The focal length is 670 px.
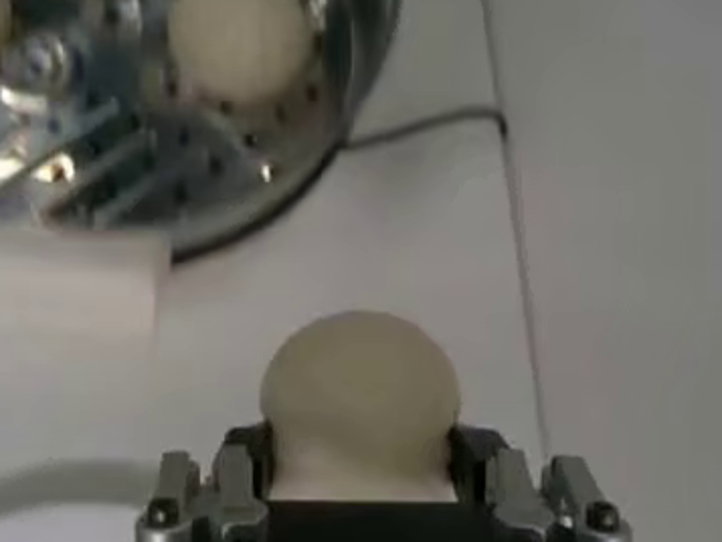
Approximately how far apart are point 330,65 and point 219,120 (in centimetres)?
7.5

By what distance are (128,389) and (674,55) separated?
593 millimetres

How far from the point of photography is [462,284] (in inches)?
21.58

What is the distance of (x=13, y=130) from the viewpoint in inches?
13.36

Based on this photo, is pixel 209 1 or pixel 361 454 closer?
pixel 361 454

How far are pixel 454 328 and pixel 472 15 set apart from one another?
0.30 meters

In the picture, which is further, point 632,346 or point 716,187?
point 716,187

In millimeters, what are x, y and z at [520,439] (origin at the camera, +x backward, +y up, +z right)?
(-526, -132, 124)

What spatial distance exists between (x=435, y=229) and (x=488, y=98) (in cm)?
14.0

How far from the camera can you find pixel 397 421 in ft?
0.73

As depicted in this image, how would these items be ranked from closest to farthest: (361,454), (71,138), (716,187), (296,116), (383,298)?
(361,454), (71,138), (296,116), (383,298), (716,187)

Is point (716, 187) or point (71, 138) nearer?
point (71, 138)

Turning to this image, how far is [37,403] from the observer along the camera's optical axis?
1.433 feet

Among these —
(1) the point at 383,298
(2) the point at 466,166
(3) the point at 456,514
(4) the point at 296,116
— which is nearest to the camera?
(3) the point at 456,514

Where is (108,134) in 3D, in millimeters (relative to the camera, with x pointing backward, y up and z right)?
(-354, 73, -136)

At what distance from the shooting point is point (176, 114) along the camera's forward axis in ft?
1.21

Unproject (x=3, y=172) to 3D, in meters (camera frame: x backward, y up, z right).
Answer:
(-0.332, 0.050, -0.182)

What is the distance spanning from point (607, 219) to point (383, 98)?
223 mm

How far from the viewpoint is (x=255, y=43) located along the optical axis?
0.35 meters

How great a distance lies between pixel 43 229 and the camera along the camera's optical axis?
0.913ft

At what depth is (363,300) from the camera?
52.1cm

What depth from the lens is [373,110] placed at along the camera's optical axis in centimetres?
57.0

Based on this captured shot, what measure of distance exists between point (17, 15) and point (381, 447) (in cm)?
30.6
